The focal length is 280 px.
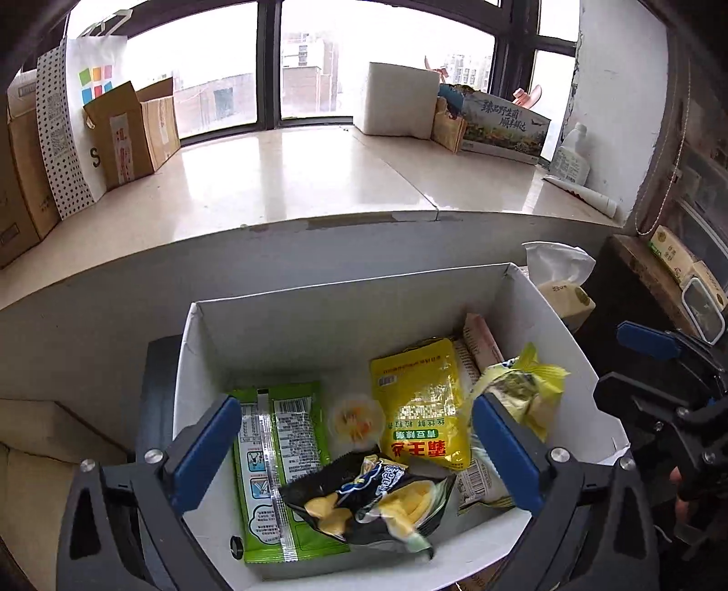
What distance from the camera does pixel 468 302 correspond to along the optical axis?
0.854 feet

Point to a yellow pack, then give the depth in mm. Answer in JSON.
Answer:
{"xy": [422, 400], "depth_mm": 241}

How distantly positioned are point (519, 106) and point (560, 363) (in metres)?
0.63

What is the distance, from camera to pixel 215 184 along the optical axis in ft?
1.04

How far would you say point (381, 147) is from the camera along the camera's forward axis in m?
0.46

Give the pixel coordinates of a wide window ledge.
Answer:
[296, 172]

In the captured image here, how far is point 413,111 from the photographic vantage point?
0.49 metres

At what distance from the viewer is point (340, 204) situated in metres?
0.28

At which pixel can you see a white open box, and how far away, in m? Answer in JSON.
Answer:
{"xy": [318, 318], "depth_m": 0.224}

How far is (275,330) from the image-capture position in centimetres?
22.2

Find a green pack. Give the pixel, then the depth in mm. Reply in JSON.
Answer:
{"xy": [282, 454], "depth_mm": 197}

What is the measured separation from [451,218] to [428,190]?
5.8cm

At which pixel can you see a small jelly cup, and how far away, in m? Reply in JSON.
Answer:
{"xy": [355, 418], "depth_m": 0.240}

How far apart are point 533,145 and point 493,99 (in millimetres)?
199

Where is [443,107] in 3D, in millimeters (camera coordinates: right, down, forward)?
(186, -460, 471)

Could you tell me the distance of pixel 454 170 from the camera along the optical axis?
1.324 feet

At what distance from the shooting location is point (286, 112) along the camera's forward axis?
598 millimetres

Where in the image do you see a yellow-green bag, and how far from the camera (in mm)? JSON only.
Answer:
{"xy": [523, 390], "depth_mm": 171}

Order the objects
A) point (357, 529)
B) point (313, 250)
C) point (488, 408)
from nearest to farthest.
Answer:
point (488, 408) → point (357, 529) → point (313, 250)

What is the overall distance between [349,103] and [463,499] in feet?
2.89

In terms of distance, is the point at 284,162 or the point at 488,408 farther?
the point at 284,162

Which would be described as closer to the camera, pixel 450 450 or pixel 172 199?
pixel 450 450

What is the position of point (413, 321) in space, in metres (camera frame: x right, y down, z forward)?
(0.051, 0.006, 0.259)
